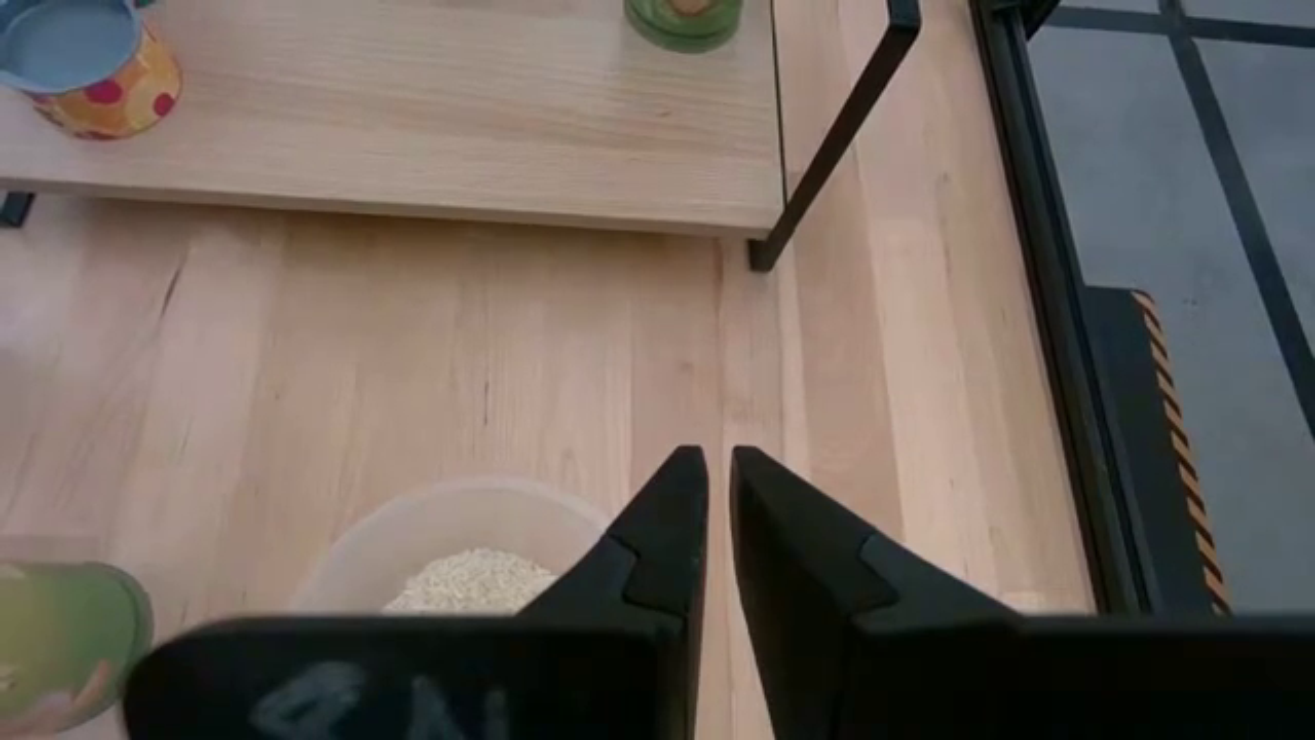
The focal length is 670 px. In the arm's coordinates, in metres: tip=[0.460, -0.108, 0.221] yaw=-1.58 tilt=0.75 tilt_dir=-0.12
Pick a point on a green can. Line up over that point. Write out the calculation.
Green can: pixel (74, 605)
Spot straight below the gripper: (631, 585)
Gap right in the image: about -0.216 m
Gap up in the image: about -0.015 m
Image right, in the arm's axes = (cos(yaw), sin(yaw)) = (cos(-1.58), sin(-1.58)) = (-0.009, -1.000)
Image up, in the arm's axes = (-sin(yaw), cos(yaw)) = (1.000, -0.009)
Move = gap right * image right + gap up * image up = -0.216 * (-0.009, -1.000) + (-0.015) * (1.000, -0.009) = (-0.013, 0.216) m
Goal = tip + move = (0.460, -0.108) + (-0.013, 0.216) = (0.447, 0.108) m
Length of the move = sqrt((-0.013)^2 + 0.216^2) = 0.216 m
Lined up already (within 0.02 m)? 0.216 >= 0.02, so no
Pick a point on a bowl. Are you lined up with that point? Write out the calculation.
Bowl: pixel (504, 514)
Spot straight below the gripper: (631, 585)
Gap right in the image: about -0.059 m
Gap up in the image: about 0.026 m
Image right, in the arm's axes = (cos(yaw), sin(yaw)) = (cos(-1.58), sin(-1.58)) = (-0.009, -1.000)
Image up, in the arm's axes = (-sin(yaw), cos(yaw)) = (1.000, -0.009)
Move = gap right * image right + gap up * image up = -0.059 * (-0.009, -1.000) + 0.026 * (1.000, -0.009) = (0.027, 0.059) m
Goal = tip + move = (0.460, -0.108) + (0.027, 0.059) = (0.487, -0.049) m
Length of the move = sqrt(0.027^2 + 0.059^2) = 0.065 m
Lined up (within 0.02 m)? 0.065 >= 0.02, so no
